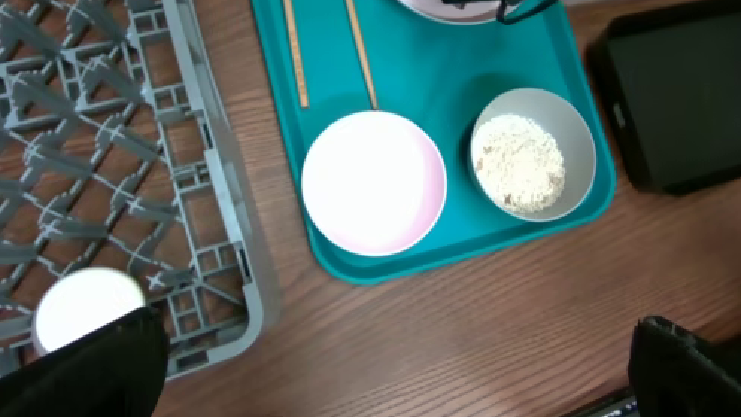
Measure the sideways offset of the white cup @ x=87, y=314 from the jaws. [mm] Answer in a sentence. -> It comes to 188 millimetres left.
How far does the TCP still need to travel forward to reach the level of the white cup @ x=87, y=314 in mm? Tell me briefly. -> Around 147 millimetres forward.
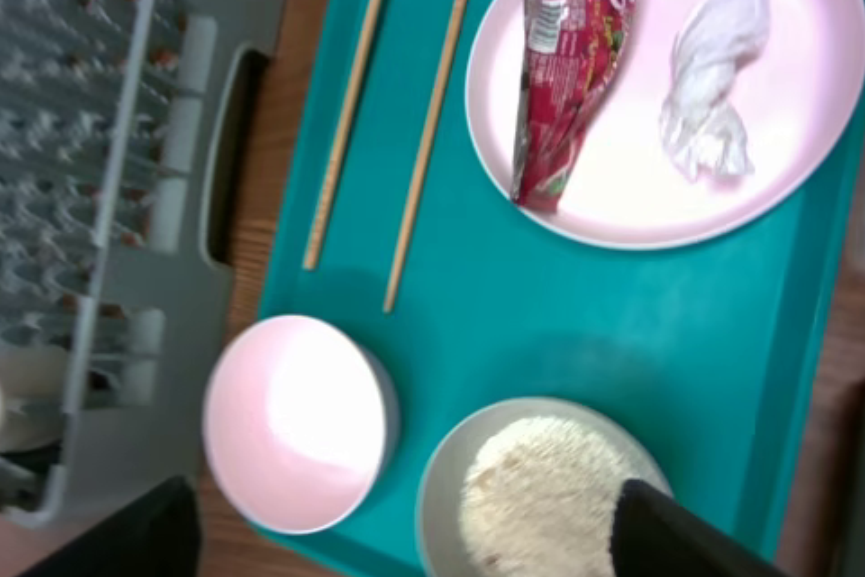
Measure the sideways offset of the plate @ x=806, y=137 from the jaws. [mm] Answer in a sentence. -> It comes to 185 millimetres right.
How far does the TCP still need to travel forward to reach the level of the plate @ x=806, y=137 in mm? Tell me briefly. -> Around 203 millimetres forward.
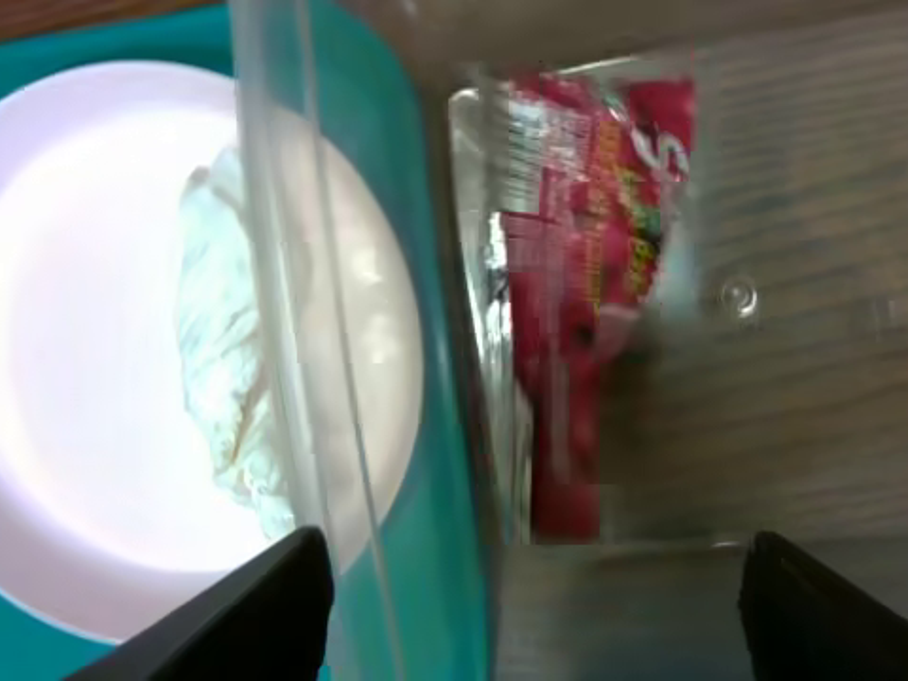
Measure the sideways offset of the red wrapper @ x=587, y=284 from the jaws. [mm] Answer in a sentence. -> It comes to 14 millimetres right.
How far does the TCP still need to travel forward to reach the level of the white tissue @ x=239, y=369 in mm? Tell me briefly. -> Around 106 millimetres forward.
